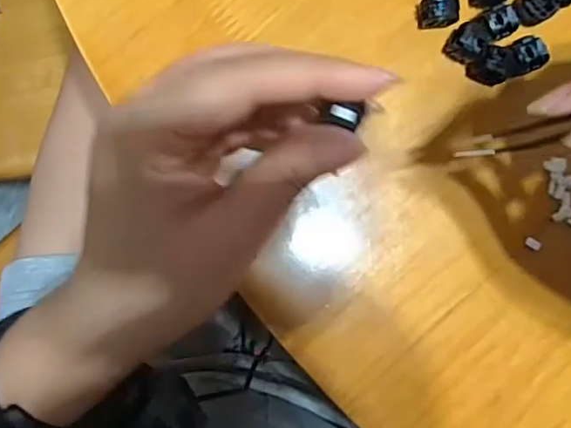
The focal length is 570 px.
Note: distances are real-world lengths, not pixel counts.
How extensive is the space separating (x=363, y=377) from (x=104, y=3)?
0.668 feet

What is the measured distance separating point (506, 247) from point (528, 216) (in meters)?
0.017

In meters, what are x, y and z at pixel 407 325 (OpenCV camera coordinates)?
(0.051, 0.047, 0.266)

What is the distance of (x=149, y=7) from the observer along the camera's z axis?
25.0cm

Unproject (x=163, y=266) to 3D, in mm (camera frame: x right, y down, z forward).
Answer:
(-39, 16, 178)

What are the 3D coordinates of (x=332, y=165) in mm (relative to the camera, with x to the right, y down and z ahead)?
(15, -17, 188)

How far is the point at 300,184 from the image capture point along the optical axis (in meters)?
0.190

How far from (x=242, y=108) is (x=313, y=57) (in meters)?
0.027

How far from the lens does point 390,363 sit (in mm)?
265

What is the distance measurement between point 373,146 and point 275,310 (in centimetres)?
8.6

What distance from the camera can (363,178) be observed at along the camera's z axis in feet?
0.866

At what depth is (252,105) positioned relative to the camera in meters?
0.172

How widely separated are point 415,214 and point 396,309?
4.2 cm

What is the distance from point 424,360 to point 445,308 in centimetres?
2.4

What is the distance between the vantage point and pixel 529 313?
273 millimetres

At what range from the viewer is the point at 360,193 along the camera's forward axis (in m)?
0.264

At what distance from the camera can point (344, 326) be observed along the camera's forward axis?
0.263 metres

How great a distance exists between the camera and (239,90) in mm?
169
